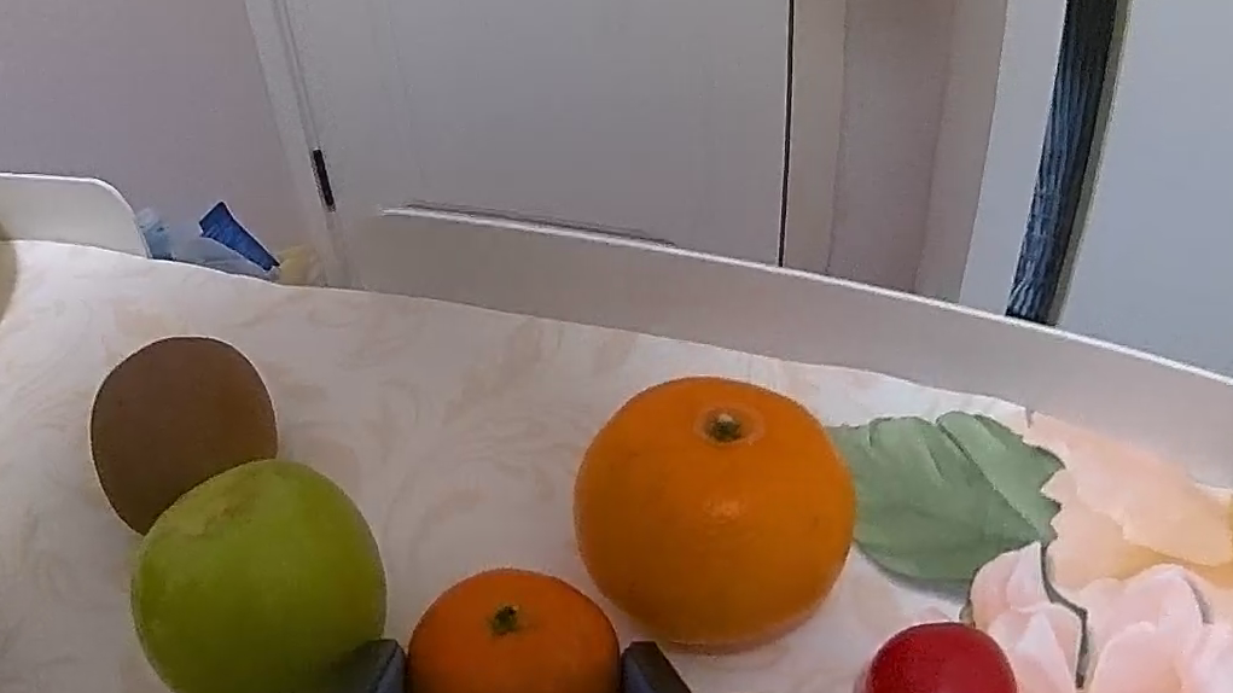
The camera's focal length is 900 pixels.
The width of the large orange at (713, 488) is 5.6cm.
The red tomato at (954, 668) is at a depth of 14.7cm.
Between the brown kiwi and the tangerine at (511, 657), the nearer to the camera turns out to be the tangerine.
